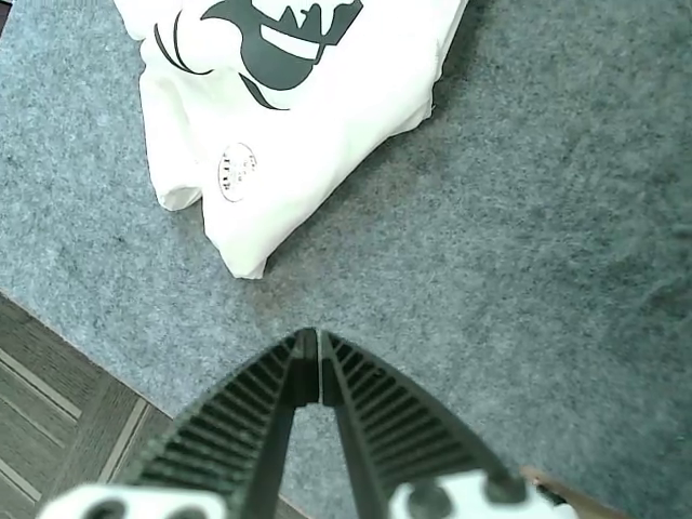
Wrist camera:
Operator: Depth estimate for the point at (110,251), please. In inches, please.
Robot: 10.0 in.
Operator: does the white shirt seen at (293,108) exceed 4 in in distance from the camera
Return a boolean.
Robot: True
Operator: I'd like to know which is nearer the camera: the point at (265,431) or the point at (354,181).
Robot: The point at (265,431).
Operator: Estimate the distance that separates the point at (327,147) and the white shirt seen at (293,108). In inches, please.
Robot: 0.9 in.
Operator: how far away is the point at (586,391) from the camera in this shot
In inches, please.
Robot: 8.1 in.
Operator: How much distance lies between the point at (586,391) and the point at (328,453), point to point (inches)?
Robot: 4.5 in.
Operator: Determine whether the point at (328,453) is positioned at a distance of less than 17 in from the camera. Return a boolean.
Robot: True
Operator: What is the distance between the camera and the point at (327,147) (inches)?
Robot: 7.9 in.
